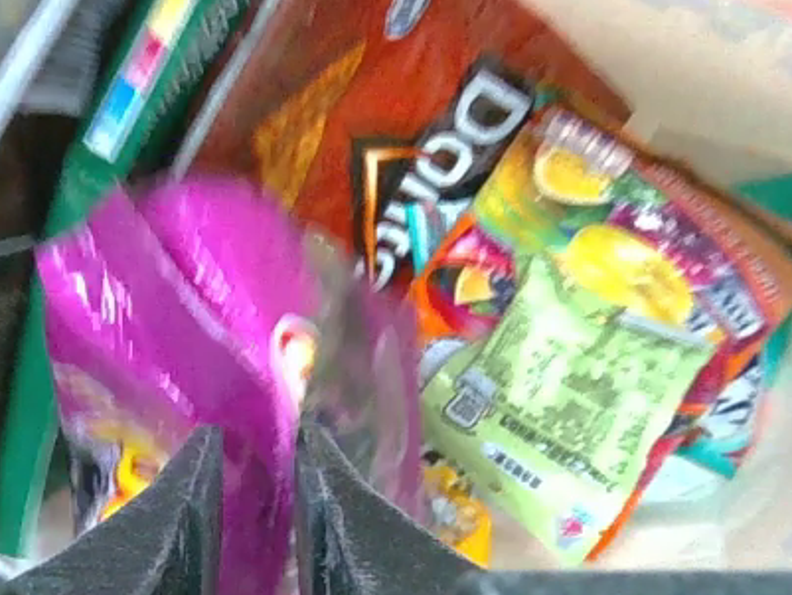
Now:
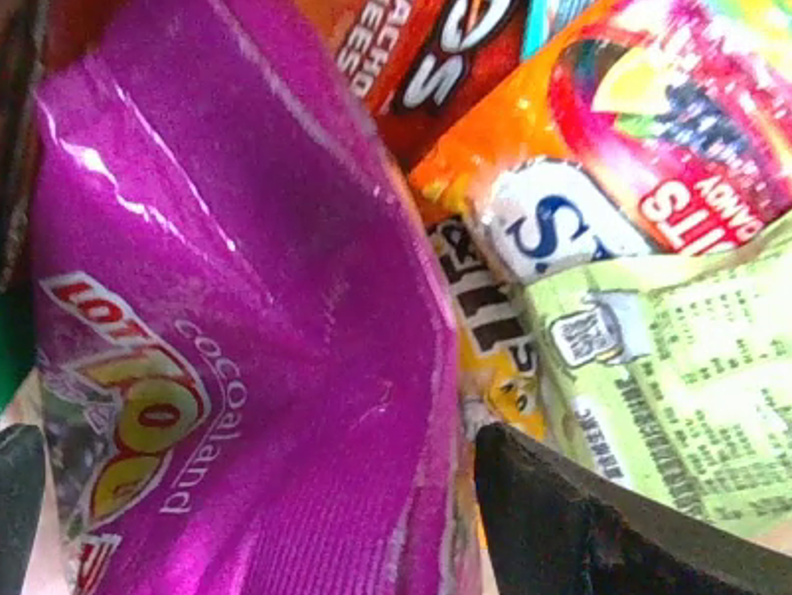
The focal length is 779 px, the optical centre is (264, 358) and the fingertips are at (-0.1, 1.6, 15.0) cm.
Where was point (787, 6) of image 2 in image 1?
[534, 230]
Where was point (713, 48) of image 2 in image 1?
[506, 258]
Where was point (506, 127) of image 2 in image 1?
[415, 328]
